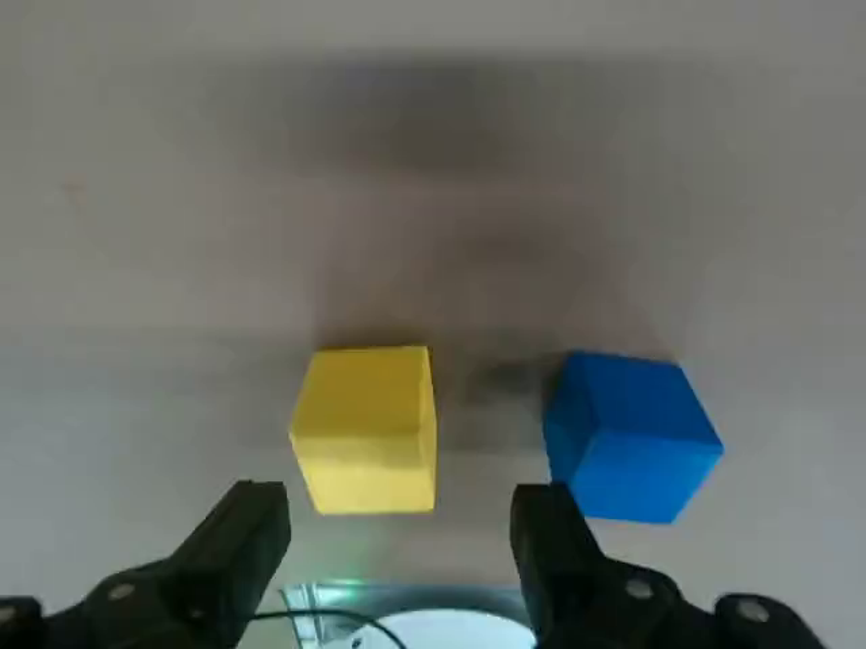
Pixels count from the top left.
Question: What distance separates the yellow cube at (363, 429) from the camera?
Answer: about 18.2cm

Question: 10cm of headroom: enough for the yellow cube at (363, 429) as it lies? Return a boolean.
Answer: true

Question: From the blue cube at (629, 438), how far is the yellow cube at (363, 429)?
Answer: about 9.3cm

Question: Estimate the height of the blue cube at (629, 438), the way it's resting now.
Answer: about 5.0cm

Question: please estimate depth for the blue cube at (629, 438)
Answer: about 18.3cm

